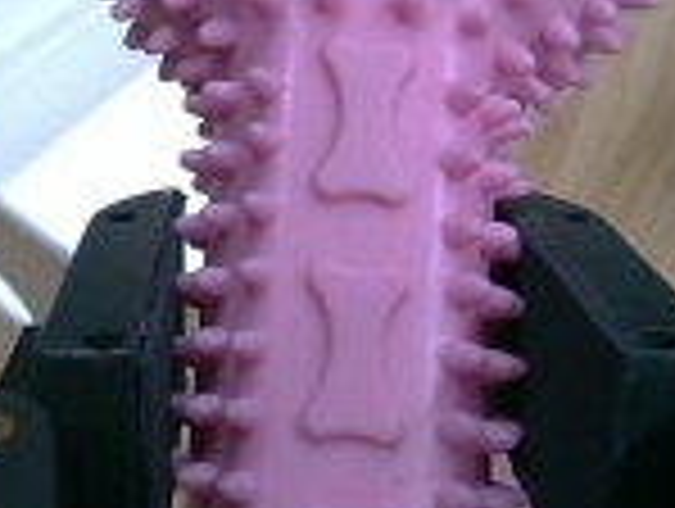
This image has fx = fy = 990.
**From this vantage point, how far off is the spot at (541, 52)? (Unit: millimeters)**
107 mm

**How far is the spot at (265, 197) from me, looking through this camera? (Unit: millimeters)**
90 mm

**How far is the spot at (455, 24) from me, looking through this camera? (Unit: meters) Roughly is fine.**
0.10 m

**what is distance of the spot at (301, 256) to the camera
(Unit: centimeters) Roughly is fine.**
9 cm

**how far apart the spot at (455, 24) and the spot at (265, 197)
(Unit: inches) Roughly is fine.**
1 in

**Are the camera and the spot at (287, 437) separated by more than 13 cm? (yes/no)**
No

